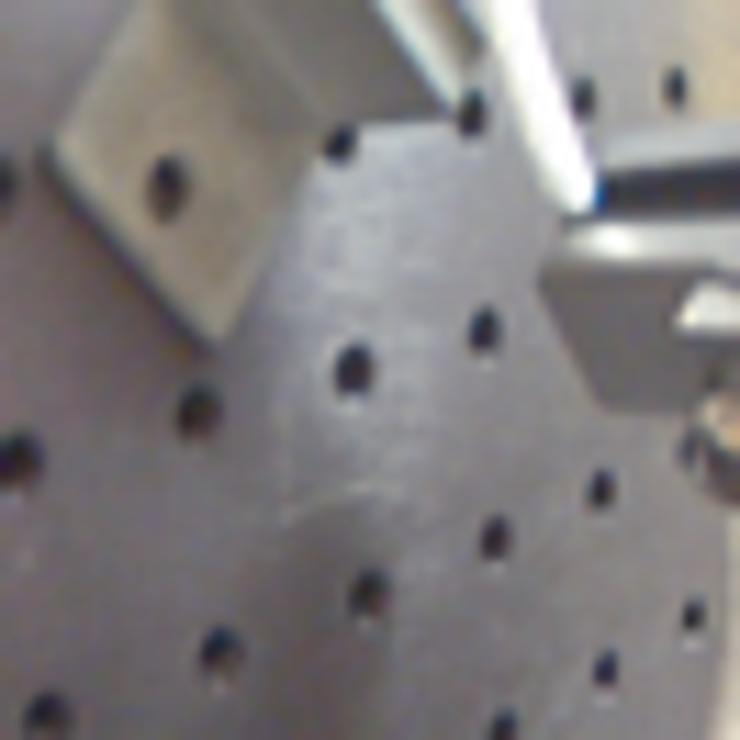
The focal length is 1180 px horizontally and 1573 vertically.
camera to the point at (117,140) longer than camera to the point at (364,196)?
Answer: No
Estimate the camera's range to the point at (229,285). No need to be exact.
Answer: 15 cm
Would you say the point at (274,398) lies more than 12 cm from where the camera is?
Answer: Yes
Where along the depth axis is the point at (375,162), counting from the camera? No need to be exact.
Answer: 16 cm
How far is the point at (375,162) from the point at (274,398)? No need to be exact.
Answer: 3 cm
